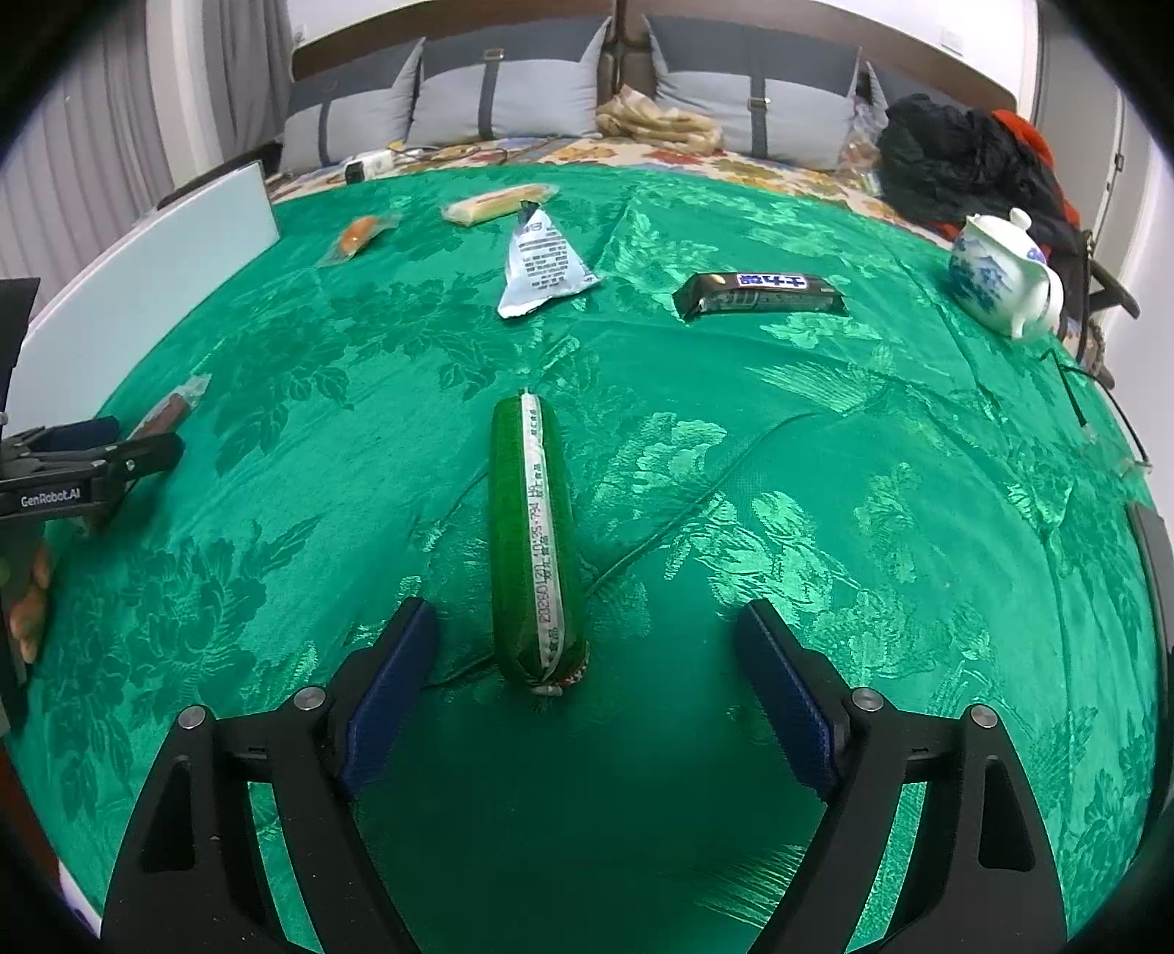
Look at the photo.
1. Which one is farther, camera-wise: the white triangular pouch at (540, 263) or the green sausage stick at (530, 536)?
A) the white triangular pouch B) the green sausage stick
A)
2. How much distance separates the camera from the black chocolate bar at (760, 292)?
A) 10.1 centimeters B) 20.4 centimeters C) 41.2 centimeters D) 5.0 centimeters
B)
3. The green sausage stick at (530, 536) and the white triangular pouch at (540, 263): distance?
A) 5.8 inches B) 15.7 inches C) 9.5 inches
A)
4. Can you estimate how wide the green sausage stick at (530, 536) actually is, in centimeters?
2.2 centimeters
